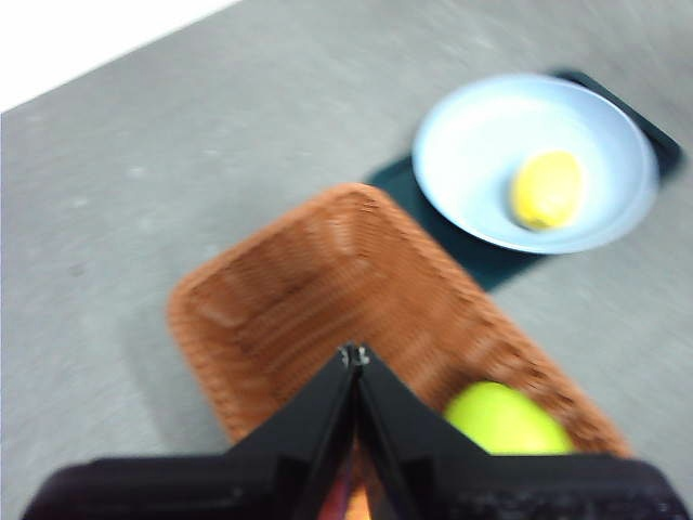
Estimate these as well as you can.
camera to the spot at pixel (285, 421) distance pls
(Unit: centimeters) 8.9
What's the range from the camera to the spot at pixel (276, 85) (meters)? 0.579
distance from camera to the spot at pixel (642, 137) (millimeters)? 477
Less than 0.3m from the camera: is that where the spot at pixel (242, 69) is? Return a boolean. false
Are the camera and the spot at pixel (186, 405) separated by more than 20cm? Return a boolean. true
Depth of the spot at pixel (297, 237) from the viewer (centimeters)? 41.3
